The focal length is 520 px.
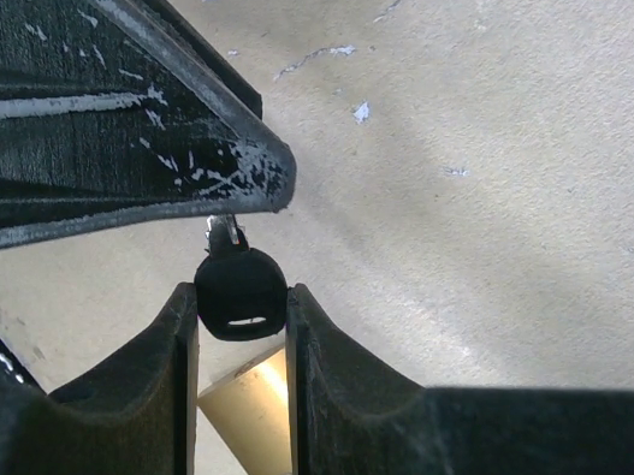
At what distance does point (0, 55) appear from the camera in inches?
3.11

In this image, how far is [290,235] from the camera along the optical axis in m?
0.201

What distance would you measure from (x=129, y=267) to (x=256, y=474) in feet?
0.349

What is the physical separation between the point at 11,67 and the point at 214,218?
0.225 feet

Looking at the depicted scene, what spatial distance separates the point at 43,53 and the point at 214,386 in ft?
0.553

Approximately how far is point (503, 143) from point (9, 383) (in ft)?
0.932

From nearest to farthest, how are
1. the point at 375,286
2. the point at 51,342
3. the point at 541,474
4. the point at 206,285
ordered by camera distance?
the point at 541,474, the point at 206,285, the point at 375,286, the point at 51,342

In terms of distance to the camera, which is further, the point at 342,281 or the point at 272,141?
the point at 342,281

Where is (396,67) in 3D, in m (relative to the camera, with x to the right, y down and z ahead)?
(0.025, -0.055, 0.174)

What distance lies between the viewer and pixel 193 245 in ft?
0.714

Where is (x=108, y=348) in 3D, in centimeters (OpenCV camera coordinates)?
(-10.4, 5.6, 25.0)

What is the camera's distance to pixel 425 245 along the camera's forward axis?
0.610ft

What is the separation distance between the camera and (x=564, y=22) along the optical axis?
6.18 inches

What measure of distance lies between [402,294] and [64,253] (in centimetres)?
16.3

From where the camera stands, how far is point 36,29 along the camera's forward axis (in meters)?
0.079

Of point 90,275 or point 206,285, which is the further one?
point 90,275

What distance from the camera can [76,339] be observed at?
25.6 cm

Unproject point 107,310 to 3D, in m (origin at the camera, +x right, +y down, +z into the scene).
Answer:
(-0.102, 0.036, 0.244)

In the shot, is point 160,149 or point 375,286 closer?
point 160,149

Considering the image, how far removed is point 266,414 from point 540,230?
4.71 inches

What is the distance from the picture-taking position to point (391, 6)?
17.0 cm

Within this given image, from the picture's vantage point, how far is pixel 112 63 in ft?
0.278

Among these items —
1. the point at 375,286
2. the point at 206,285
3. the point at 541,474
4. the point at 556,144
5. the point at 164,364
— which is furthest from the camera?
the point at 375,286
